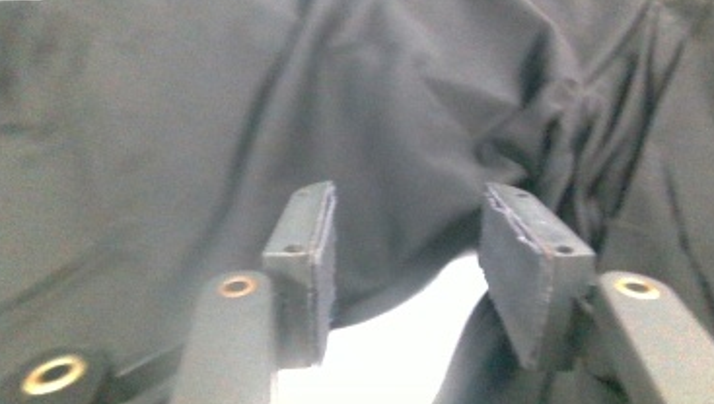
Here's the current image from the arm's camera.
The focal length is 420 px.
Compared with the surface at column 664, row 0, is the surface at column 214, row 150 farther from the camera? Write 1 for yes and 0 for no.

0

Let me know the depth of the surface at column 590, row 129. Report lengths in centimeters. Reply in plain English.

In this image, the depth of the surface at column 590, row 129 is roughly 15.4cm.

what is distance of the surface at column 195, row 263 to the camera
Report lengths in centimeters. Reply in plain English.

The surface at column 195, row 263 sits 12.6cm from the camera.

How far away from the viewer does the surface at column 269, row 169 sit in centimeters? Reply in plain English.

The picture puts the surface at column 269, row 169 at a depth of 14.2cm.

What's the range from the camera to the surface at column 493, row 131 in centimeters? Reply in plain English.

Seen from the camera, the surface at column 493, row 131 lies at a depth of 15.3cm.

